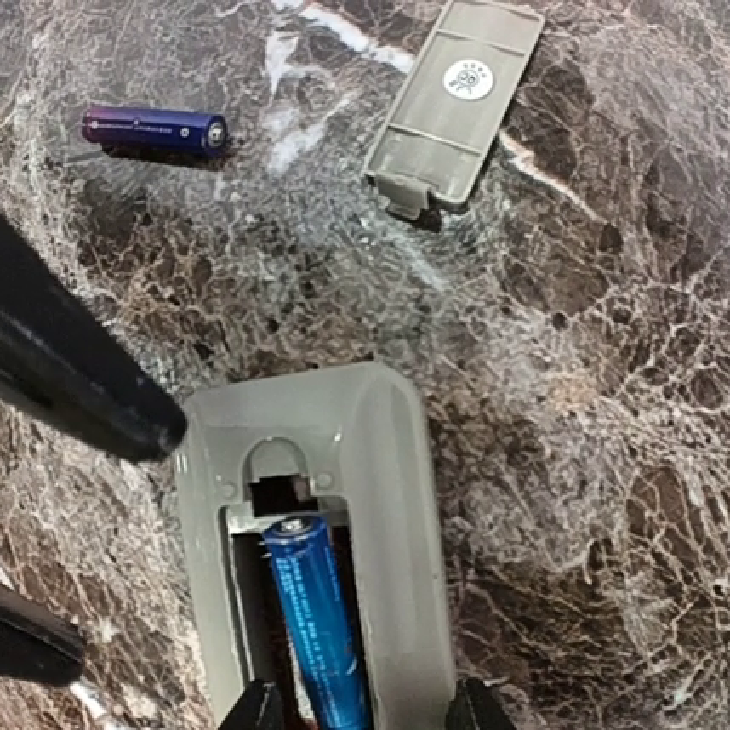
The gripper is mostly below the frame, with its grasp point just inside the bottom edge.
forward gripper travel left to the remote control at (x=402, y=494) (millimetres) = 19
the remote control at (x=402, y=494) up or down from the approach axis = up
